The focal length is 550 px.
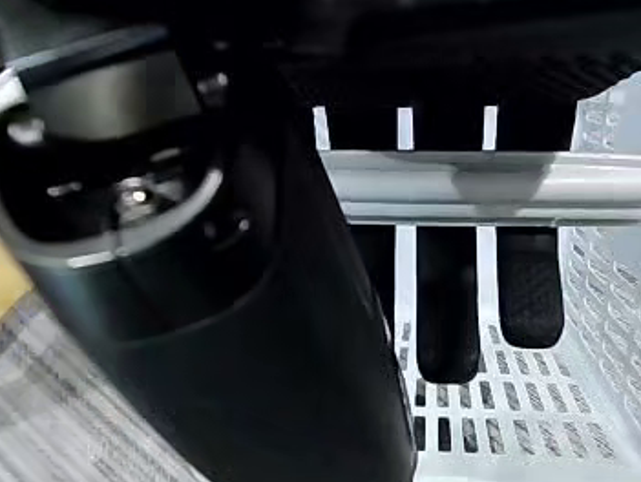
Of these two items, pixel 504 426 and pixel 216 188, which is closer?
pixel 216 188

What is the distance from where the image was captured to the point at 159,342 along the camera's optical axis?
0.198 ft

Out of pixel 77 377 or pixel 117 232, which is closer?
pixel 117 232

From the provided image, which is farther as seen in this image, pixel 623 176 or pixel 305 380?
pixel 623 176

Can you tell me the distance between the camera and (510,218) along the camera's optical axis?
3.79 inches

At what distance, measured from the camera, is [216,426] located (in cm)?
6.9

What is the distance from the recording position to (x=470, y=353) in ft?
0.42

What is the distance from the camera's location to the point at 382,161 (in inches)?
3.93

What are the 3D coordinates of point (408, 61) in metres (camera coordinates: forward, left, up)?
(0.063, -0.010, 0.020)

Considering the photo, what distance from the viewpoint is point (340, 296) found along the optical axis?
6.9 centimetres

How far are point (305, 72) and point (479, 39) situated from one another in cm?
2.0

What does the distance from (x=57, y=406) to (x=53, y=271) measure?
2.484 feet

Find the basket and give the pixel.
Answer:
[629, 373]

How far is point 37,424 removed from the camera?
72.4cm

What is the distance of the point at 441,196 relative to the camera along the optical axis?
9.7 centimetres

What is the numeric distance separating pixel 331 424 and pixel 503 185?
50 mm

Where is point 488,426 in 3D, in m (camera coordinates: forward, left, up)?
(0.281, -0.089, -0.099)

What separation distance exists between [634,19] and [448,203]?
0.05m
